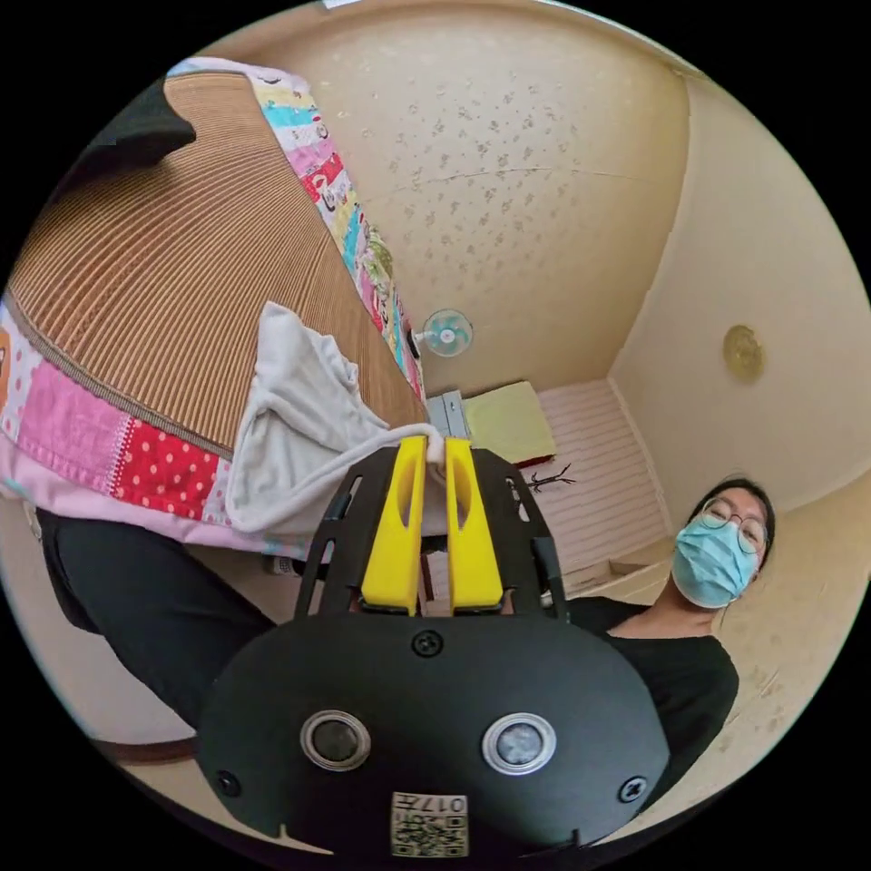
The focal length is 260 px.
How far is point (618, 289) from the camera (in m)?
2.329
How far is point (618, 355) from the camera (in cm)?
352.9
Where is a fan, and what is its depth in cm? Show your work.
Location: (445, 334)
Opposite edges: (428, 318), (465, 349)
Size in pixels = √((465 − 428)² + (349 − 318)²) = 48 px
Actual size ≈ 46.7 cm
Depth = focal length × actual size / size in pixels = 260 × 46.7 / 48 = 253.0 cm
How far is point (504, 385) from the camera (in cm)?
386.7
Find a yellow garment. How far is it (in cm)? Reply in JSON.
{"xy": [509, 422], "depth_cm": 359.4}
